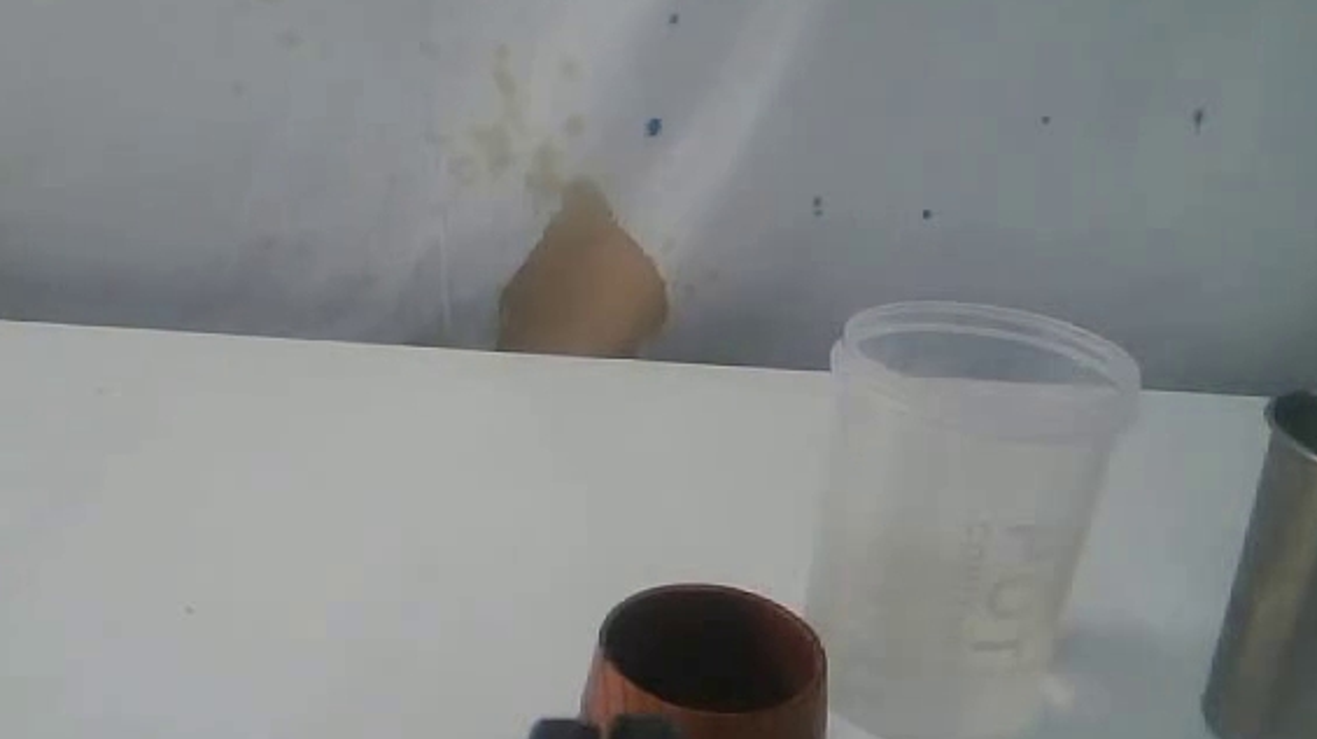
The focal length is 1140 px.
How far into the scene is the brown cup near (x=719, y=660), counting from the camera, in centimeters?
37.4 centimeters
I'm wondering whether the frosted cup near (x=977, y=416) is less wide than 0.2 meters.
yes
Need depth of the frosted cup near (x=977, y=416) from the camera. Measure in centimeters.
36.2 centimeters
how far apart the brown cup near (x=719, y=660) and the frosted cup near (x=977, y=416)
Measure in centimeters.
11.3 centimeters
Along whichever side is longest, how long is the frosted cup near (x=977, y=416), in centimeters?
16.6 centimeters
